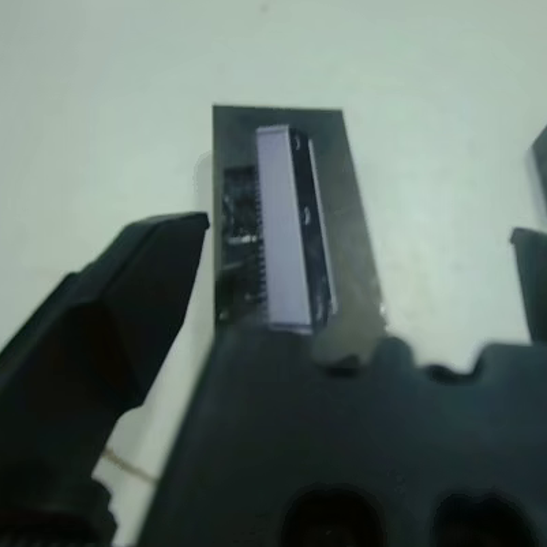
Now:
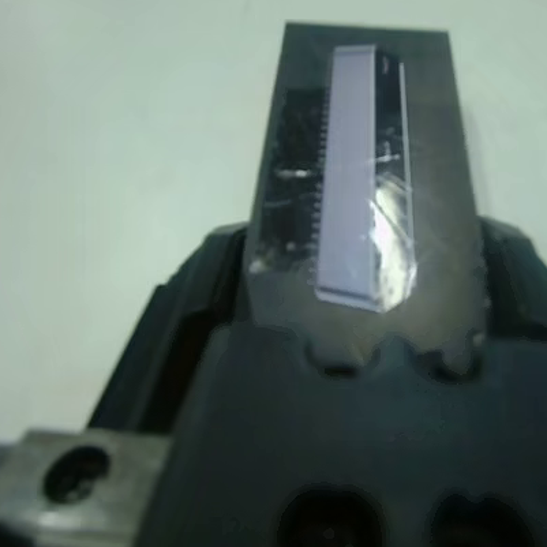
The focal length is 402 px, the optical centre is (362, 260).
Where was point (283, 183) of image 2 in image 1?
moved
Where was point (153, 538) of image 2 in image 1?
on the gripper
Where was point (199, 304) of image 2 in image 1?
on the gripper
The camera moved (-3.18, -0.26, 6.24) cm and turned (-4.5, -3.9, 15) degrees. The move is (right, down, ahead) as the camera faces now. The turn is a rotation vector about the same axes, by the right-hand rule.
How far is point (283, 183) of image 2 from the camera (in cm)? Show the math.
Same point in image 1: it moved, so can't triangulate
Depth by eye ≈ 10.3 cm
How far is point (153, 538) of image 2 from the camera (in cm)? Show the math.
Same point in image 1: it moves with the camera, so can't triangulate
Depth by eye ≈ 3.9 cm
